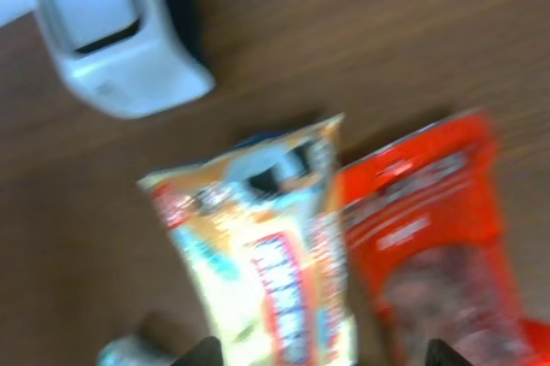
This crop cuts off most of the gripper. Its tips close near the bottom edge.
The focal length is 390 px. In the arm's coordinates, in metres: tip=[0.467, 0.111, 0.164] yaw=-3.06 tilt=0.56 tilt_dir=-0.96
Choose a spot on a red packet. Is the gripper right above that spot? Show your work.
Red packet: pixel (422, 217)
Spot straight below the gripper: (401, 279)
Error right in the picture ≈ 0.014 m
Error up in the picture ≈ 0.041 m
Picture right, in the arm's axes = (cos(yaw), sin(yaw)) = (cos(-3.06), sin(-3.06)) = (-0.997, -0.082)
Picture up, in the arm's axes = (-sin(yaw), cos(yaw)) = (0.082, -0.997)
Move = error right × picture right + error up × picture up = 0.014 × (-0.997, -0.082) + 0.041 × (0.082, -0.997) = (-0.011, -0.042) m
New position = tip + move = (0.467, 0.111) + (-0.011, -0.042) = (0.456, 0.069) m
Distance to move = √((-0.011)² + (-0.042)²) = 0.043 m
Lined up (within 0.02 m)? 0.043 ≥ 0.02, so no
